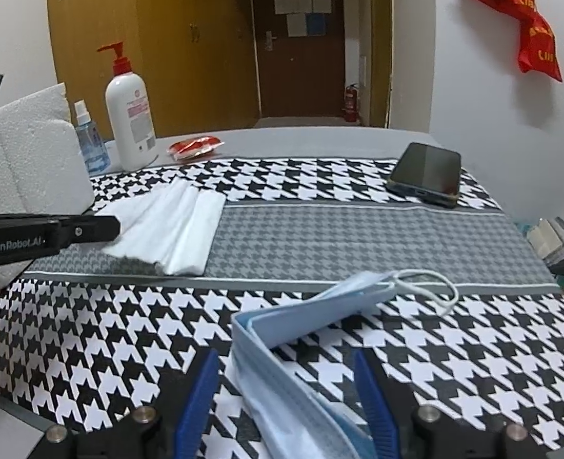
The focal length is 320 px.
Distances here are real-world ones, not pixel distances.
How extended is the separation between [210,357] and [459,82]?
1.369m

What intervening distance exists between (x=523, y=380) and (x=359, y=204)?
0.686 ft

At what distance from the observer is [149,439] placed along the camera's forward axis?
62 mm

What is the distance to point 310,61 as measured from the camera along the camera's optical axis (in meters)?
3.408

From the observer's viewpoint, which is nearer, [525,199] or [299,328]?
[299,328]

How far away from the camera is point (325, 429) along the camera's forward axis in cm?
9.7

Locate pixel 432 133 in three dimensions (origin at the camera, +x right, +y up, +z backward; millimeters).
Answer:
(629, 423, -1186)

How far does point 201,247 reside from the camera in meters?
0.238

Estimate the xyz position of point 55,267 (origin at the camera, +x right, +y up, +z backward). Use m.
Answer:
(-0.218, -0.029, -0.244)

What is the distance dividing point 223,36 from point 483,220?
275.4cm

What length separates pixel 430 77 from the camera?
1.105m

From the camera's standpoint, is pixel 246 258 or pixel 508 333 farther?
pixel 246 258

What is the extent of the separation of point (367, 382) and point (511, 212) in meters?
1.658

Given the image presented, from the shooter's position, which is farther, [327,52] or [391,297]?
[327,52]

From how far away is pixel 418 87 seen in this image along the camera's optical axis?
4.211 feet

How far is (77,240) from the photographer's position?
0.547 ft

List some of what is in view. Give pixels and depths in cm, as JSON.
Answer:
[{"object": "small spray bottle", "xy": [89, 138], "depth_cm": 43.7}, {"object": "folded light blue face mask", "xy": [299, 384], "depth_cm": 10.4}, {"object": "phone", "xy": [427, 171], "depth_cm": 33.1}]

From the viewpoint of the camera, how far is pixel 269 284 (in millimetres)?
207
